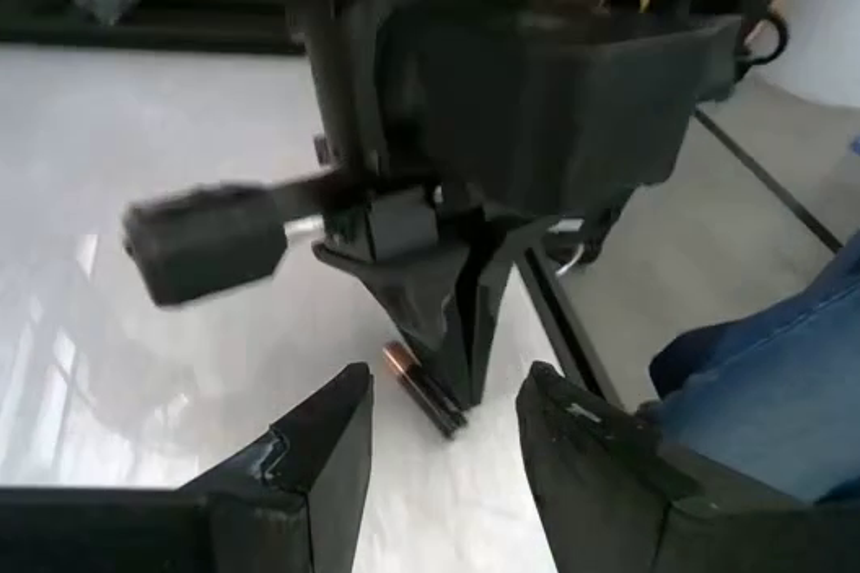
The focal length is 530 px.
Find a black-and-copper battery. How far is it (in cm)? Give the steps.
Position in the image: (429, 393)
Opposite edges: (387, 345), (458, 429)
Span in the image = √((458 − 387)² + (429 − 345)²) = 110 px
Physical span ≈ 4.0 cm
Distance = focal length × physical span ÷ span in the image = 530 × 4.0 ÷ 110 = 19.3 cm
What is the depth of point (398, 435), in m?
0.19
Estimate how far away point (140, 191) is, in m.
0.26
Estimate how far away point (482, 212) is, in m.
0.17
